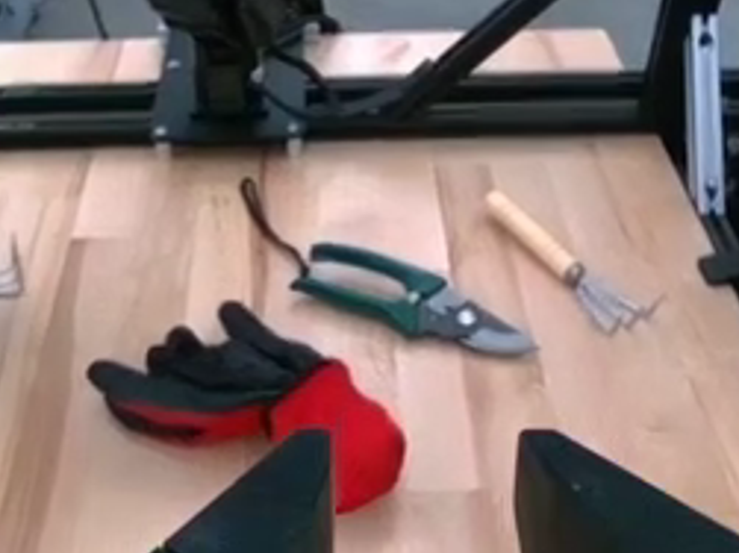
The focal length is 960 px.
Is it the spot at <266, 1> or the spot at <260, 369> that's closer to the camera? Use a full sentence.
Of the spot at <266, 1> and the spot at <260, 369>, nearest the camera position is the spot at <260, 369>.
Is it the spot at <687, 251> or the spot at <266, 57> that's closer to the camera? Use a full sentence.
Of the spot at <687, 251> and the spot at <266, 57>, nearest the camera position is the spot at <687, 251>.
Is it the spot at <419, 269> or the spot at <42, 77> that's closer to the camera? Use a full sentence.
Of the spot at <419, 269> and the spot at <42, 77>, nearest the camera position is the spot at <419, 269>.
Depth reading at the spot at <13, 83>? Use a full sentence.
In camera coordinates, the spot at <13, 83> has a depth of 83.4 centimetres.
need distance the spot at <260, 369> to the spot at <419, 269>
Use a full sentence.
The distance from the spot at <260, 369> to the spot at <419, 269> is 15.8 centimetres.
